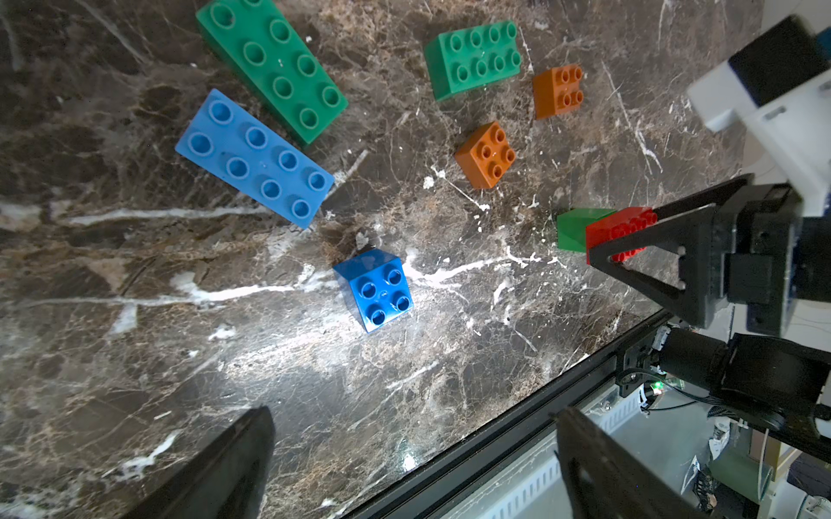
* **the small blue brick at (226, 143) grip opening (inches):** 1.2
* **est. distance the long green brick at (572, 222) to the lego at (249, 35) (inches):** 10.7
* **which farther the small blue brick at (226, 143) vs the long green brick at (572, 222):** long green brick
